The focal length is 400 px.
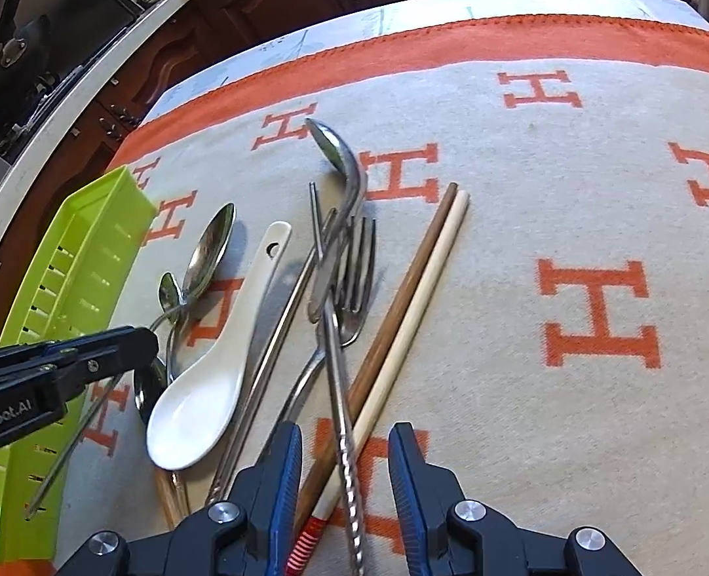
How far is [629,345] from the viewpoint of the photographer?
12.1cm

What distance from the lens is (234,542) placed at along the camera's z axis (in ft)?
0.210

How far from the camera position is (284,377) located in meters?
0.170

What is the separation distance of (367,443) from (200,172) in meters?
0.246

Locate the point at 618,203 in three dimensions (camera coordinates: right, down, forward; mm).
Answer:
(118, -41, 150)

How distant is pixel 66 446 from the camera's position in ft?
0.648

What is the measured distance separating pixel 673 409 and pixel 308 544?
14.2cm

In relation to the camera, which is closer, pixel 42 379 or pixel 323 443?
pixel 42 379

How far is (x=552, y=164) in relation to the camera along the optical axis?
173 mm

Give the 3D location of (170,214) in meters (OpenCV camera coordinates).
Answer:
(-0.138, -0.059, 0.280)

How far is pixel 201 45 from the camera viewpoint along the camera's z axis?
0.745 m

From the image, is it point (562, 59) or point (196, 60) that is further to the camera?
point (196, 60)

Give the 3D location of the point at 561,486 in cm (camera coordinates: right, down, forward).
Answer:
(6.9, 6.3, 10.8)

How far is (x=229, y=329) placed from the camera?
17.9cm

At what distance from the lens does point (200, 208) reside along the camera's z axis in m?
0.264

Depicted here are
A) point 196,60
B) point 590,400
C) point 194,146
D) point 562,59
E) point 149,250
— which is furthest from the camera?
point 196,60

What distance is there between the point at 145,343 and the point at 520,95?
246mm

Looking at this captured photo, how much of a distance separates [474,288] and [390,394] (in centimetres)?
5.4

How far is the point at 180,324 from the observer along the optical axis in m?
0.210

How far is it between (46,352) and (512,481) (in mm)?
204

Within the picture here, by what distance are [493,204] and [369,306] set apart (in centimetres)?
7.4

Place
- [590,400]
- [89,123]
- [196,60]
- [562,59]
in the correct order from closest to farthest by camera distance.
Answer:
[590,400], [562,59], [89,123], [196,60]
